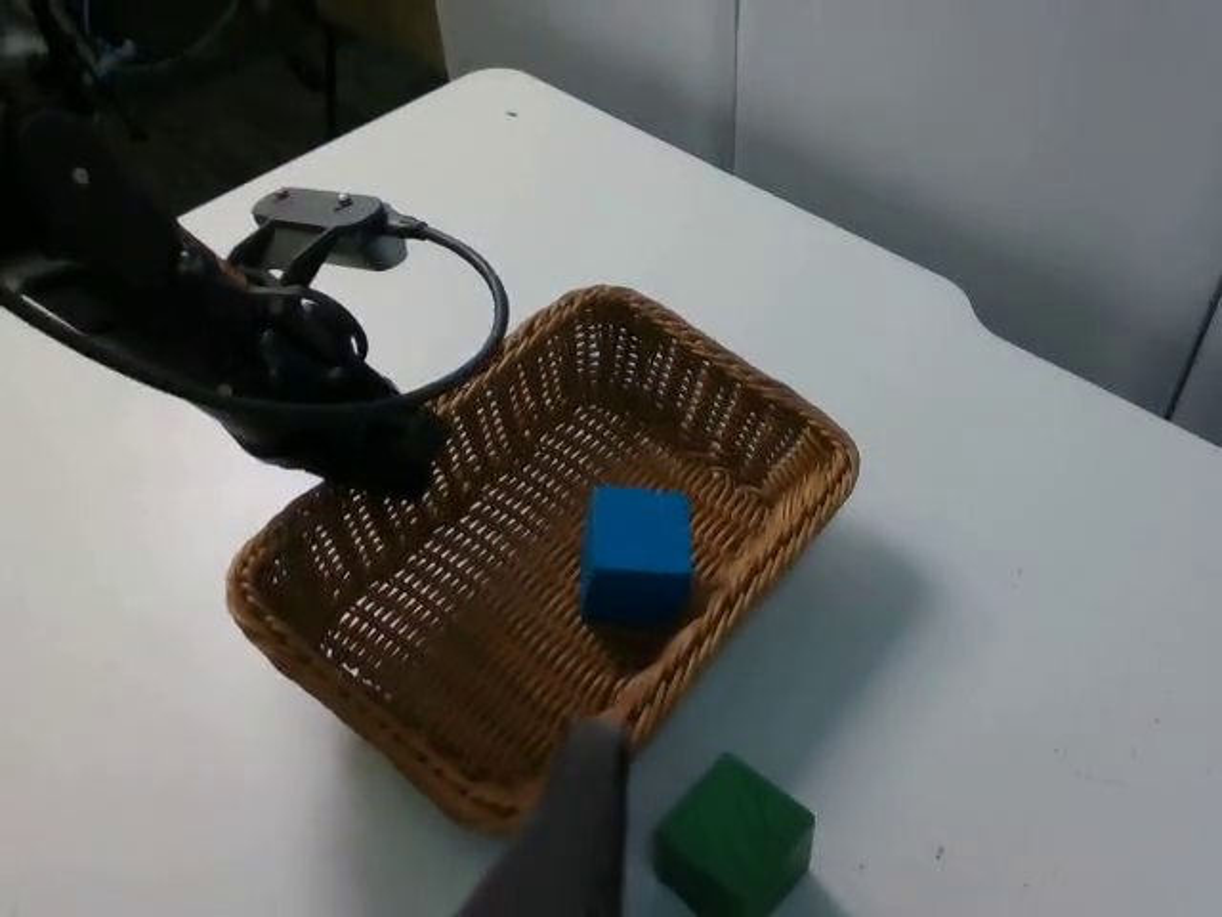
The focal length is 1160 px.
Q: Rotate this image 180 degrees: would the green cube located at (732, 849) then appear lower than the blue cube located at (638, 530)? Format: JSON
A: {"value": "no"}
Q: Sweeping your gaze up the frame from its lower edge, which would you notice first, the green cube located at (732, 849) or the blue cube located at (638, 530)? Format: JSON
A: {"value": "the green cube"}
